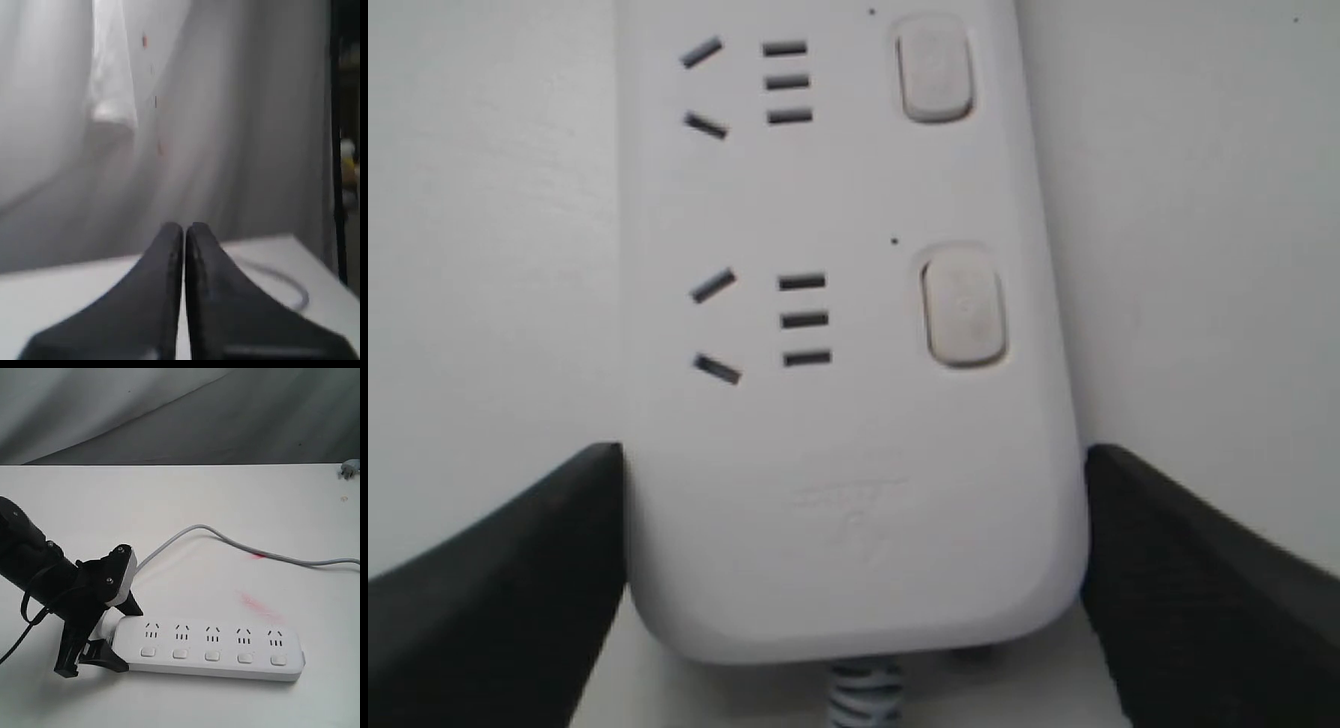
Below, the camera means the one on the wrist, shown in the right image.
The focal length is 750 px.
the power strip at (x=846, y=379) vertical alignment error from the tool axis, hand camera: up: 26 mm
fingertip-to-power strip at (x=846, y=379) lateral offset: left: 2 mm
